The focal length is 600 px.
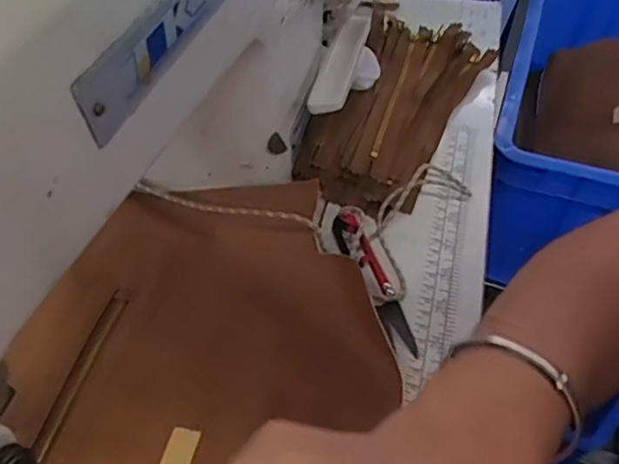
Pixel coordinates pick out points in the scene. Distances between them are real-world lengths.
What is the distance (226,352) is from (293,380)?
0.133 ft

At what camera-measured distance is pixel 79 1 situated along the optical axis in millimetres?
177

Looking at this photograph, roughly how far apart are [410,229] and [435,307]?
0.063 metres

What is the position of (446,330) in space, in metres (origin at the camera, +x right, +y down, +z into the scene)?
(0.081, 0.058, 0.350)

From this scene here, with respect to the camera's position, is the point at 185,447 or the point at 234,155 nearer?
the point at 185,447

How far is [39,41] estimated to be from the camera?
16.5 centimetres

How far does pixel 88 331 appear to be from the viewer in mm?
345

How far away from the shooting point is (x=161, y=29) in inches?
8.34

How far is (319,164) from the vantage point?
419 millimetres

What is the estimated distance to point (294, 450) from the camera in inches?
7.09

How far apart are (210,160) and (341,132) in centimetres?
10.9

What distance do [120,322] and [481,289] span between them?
0.707 ft

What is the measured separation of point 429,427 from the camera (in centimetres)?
21.7

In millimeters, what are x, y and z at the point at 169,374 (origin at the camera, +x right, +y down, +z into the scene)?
(-75, 77, 321)

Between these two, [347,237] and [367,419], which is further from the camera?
[347,237]

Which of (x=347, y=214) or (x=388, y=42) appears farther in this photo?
(x=388, y=42)

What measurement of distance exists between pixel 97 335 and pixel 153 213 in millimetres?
94

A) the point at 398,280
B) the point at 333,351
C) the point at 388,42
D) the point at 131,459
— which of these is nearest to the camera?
the point at 131,459

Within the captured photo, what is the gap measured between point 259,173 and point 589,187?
1.078 ft

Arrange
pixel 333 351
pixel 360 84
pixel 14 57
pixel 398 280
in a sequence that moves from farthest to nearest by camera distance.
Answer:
pixel 360 84, pixel 398 280, pixel 333 351, pixel 14 57

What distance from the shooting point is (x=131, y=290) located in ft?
1.188

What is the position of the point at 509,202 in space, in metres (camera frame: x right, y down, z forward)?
(0.201, -0.029, 0.598)

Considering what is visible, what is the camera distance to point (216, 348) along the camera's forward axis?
1.091ft
